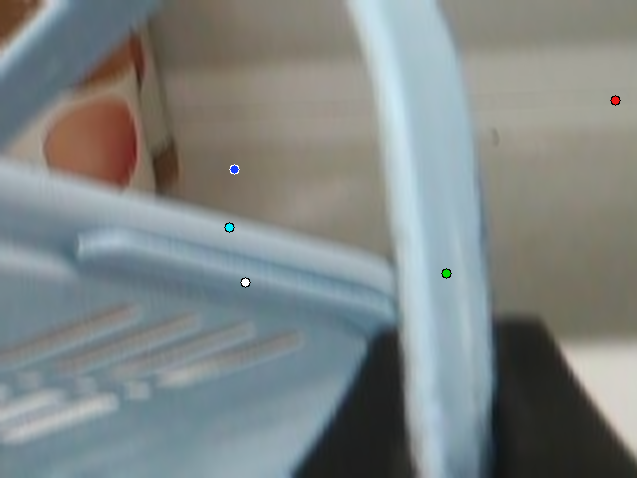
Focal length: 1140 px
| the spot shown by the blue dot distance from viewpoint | 60.8 centimetres |
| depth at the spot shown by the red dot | 63.1 centimetres |
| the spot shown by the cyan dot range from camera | 21.5 centimetres |
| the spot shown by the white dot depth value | 21.6 centimetres |
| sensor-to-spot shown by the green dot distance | 10.0 centimetres |
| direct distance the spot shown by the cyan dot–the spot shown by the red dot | 46.1 centimetres |
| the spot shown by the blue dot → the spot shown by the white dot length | 39.6 centimetres |
